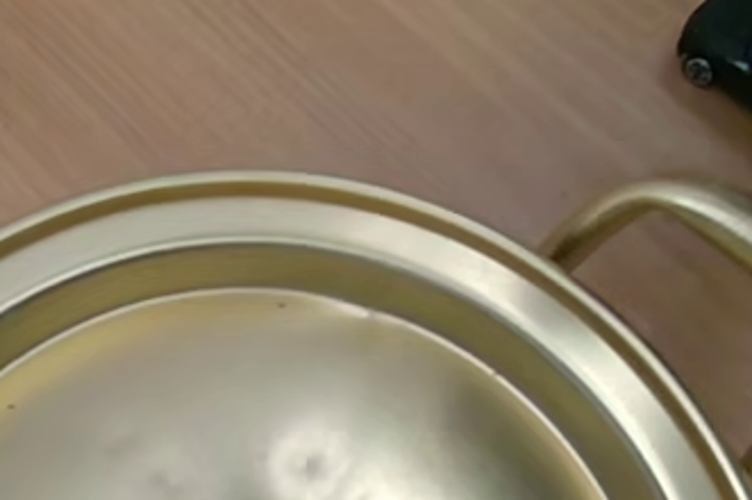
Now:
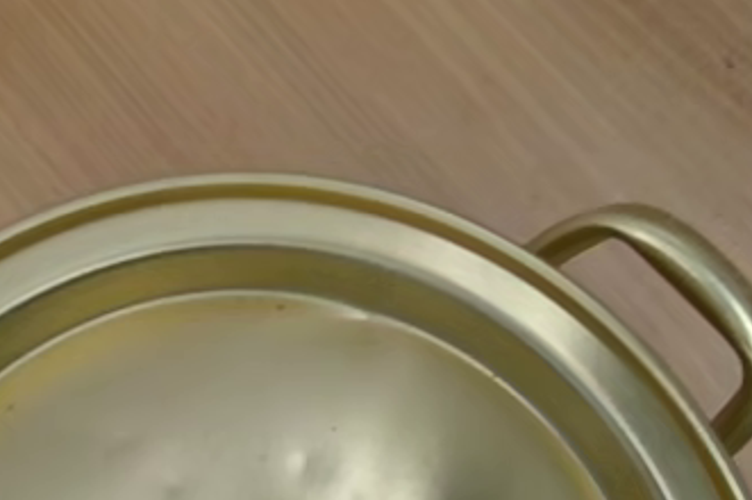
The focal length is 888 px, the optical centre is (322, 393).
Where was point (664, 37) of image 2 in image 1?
[687, 13]
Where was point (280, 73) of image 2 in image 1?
[285, 92]
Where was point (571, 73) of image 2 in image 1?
[591, 61]
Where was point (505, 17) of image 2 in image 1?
[515, 10]
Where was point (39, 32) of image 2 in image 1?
[38, 77]
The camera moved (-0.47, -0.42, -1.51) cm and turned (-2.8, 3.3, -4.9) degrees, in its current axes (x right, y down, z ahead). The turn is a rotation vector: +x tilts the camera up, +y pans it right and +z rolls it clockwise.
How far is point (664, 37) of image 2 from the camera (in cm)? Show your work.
Match in image 1: (687, 13)
Lens distortion: small
Corrected for the turn = (687, 13) rotated by (2.8, -3.3, 4.9) degrees = (668, 1)
Parallax in y = 1 − 37 = -36 px
Pixels from centre = 1 − 393 = -392 px
Depth = (focal length × move down − pixels from centre × move ahead) ÷ parallax = (888 × (-0.42) − (-392) × (-1.51)) ÷ (-36) = (-372.96 − 591.92) ÷ (-36) = -964.88 ÷ (-36) = 26.8 cm
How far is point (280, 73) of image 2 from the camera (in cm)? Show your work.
Match in image 1: (285, 92)
Lens distortion: small
Corrected for the turn = (285, 92) rotated by (2.8, -3.3, 4.9) degrees = (261, 37)
Parallax in y = 37 − 73 = -36 px
Pixels from centre = 37 − 393 = -356 px
Depth = (focal length × move down − pixels from centre × move ahead) ÷ parallax = (888 × (-0.42) − (-356) × (-1.51)) ÷ (-36) = (-372.96 − 537.56) ÷ (-36) = -910.52 ÷ (-36) = 25.3 cm
